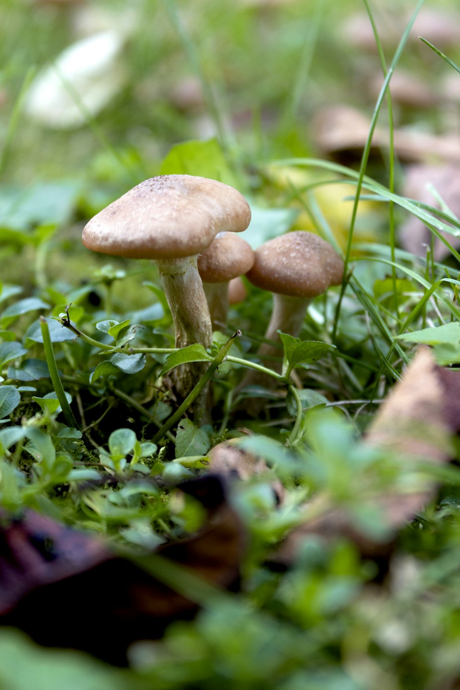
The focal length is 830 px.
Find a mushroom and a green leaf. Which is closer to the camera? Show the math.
Mushroom: pixel (173, 247), depth ≈ 21.4 cm
Green leaf: pixel (199, 161), depth ≈ 32.6 cm
Depths: 21.4 < 32.6
Answer: mushroom
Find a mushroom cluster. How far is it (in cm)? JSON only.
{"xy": [212, 261], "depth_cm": 25.1}
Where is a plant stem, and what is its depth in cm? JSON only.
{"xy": [112, 347], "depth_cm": 23.8}
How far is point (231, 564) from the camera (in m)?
0.176
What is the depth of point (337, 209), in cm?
43.2
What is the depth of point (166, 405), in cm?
26.0
